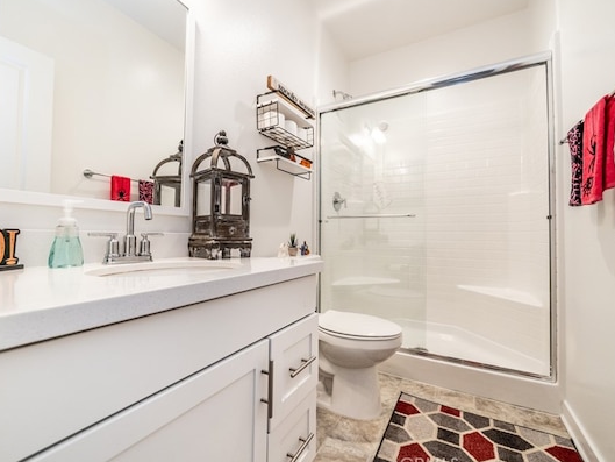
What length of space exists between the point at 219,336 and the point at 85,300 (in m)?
0.30

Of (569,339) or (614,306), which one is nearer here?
(614,306)

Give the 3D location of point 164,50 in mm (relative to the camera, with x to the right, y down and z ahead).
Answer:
(-544, -695, 1120)

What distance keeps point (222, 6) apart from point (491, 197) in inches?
84.5

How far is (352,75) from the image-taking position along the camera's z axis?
2.67 m

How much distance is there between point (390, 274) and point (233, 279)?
1.72 m

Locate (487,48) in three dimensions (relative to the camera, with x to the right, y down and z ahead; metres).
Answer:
(1.42, -1.43, 2.10)

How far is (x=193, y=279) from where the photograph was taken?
0.65 m

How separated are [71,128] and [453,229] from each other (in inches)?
93.2

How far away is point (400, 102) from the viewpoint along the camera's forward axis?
2060mm

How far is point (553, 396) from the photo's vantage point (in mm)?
1337

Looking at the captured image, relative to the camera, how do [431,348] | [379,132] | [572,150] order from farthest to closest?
[379,132]
[431,348]
[572,150]

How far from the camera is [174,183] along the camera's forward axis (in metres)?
1.16

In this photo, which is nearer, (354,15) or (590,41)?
(590,41)

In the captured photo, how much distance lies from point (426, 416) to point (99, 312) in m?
1.49

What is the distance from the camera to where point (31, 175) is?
0.82 m

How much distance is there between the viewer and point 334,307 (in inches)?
85.4

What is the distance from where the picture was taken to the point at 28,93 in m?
0.81

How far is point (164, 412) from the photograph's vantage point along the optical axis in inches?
22.0

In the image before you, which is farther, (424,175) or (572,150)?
(424,175)

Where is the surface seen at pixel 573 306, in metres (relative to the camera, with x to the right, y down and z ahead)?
(1.23, 0.35, 1.23)

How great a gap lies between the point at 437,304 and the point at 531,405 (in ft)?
2.99

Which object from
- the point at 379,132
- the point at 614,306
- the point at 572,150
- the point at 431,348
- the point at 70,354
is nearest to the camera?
the point at 70,354
